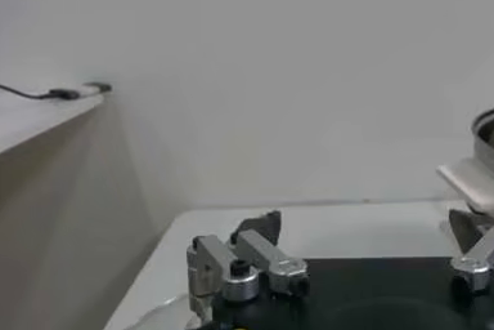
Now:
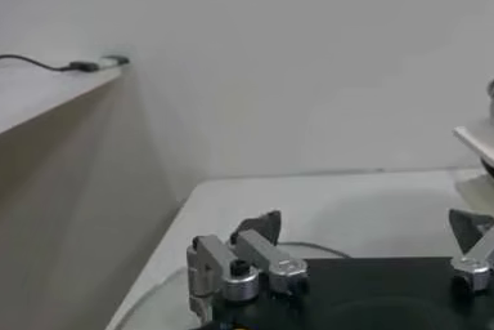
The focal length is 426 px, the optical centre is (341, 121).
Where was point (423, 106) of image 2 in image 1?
[409, 136]
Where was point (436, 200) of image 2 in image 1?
[424, 231]
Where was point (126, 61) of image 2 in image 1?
[109, 88]
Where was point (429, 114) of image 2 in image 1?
[415, 144]
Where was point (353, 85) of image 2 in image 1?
[339, 115]
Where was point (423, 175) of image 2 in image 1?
[409, 207]
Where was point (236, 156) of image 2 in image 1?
[219, 185]
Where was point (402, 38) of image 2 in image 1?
[388, 69]
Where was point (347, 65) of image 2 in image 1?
[334, 95]
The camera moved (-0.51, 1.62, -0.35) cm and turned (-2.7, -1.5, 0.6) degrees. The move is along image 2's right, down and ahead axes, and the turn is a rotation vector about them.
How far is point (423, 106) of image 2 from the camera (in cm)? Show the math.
Same point in image 1: (409, 136)
Lens distortion: small
Without the rotation = (409, 136) rotated by (2.7, 1.5, -0.6) degrees = (421, 115)
Shift in y = 115 - 106 = 9 px, too small to triangulate
Depth by eye: about 74.0 cm
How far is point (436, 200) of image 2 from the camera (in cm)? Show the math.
Same point in image 1: (424, 231)
Lens distortion: small
Without the rotation = (424, 231) rotated by (2.7, 1.5, -0.6) degrees = (436, 209)
Shift in y = 209 - 200 = 9 px, too small to triangulate
Depth by eye: about 66.9 cm
